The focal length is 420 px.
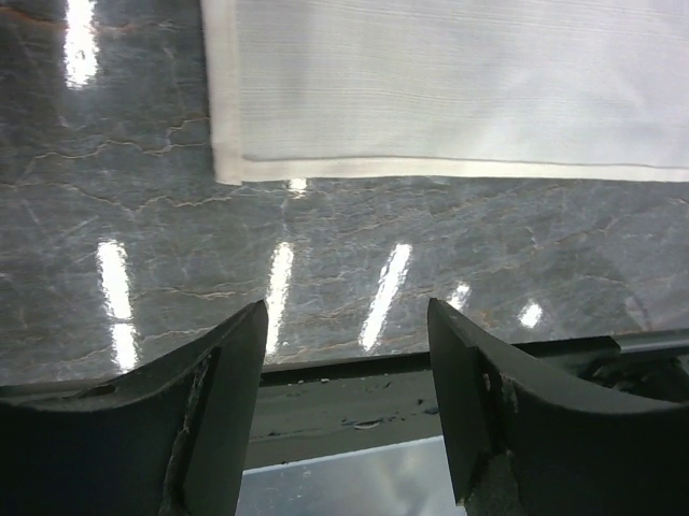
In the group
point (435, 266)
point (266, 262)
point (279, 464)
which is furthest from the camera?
point (279, 464)

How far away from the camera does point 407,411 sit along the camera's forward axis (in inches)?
14.20

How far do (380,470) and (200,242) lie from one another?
346 mm

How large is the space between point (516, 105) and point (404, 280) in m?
0.11

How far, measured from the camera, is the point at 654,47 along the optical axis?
190 millimetres

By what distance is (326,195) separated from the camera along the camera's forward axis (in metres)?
0.19

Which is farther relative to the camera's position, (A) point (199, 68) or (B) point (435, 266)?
(B) point (435, 266)

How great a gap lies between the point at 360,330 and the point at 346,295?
0.04 metres

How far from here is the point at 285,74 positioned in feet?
0.50

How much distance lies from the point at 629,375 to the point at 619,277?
18.3 cm

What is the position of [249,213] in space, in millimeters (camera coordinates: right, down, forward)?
(-45, -21, 189)

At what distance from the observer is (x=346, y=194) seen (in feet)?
0.64

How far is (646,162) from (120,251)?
0.925 feet

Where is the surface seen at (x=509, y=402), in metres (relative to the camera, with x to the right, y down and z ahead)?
(0.029, 0.026, 0.077)

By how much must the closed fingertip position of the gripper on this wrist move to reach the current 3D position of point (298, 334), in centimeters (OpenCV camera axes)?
(-3.0, 2.7, 10.7)

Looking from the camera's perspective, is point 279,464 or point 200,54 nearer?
point 200,54

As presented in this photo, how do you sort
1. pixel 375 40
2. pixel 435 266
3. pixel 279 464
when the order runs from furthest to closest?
pixel 279 464
pixel 435 266
pixel 375 40

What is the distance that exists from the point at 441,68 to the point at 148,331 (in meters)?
0.19

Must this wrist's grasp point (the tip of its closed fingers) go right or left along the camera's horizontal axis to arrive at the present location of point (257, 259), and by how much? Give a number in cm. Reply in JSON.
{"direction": "left", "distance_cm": 4.4}

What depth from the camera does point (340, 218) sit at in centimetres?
20.5

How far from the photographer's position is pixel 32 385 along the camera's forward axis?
0.22 meters

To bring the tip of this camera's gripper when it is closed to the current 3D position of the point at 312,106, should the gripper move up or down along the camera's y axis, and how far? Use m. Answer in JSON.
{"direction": "up", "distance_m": 0.078}

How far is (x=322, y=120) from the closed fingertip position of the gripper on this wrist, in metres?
0.08

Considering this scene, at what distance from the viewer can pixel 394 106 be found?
174 millimetres

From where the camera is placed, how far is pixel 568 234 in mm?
265

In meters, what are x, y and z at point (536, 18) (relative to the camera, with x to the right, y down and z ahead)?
(0.074, -0.096, 0.166)

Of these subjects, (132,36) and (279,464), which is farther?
(279,464)
